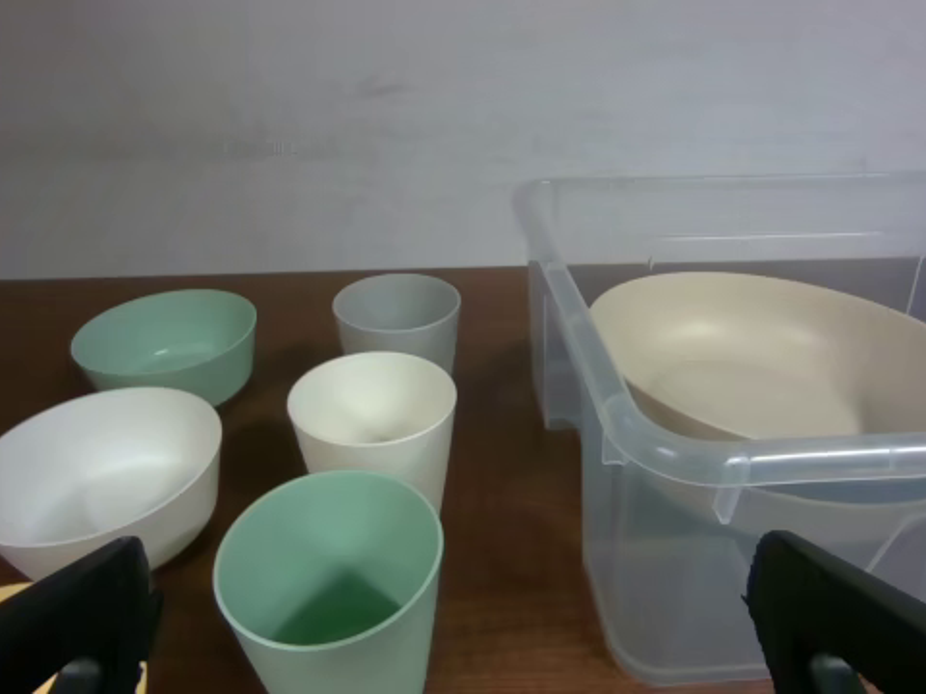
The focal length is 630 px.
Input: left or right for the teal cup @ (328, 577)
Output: Left.
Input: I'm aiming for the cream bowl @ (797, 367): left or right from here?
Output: Right.
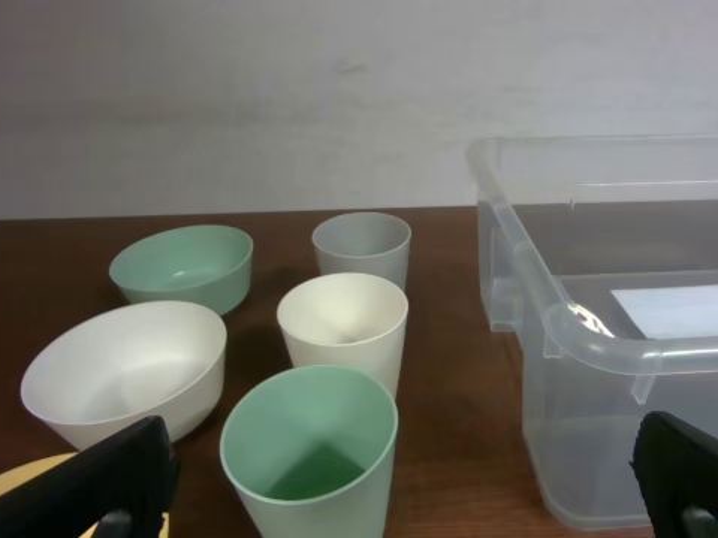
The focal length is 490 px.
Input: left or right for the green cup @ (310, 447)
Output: Left.
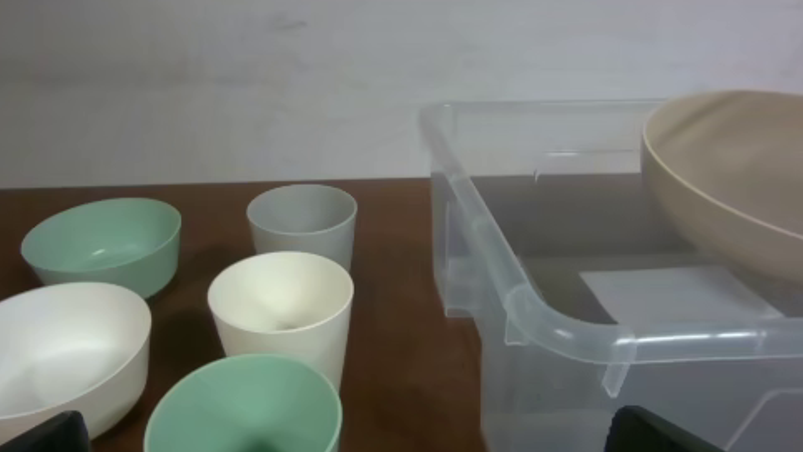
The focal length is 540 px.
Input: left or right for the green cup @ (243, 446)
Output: Left.
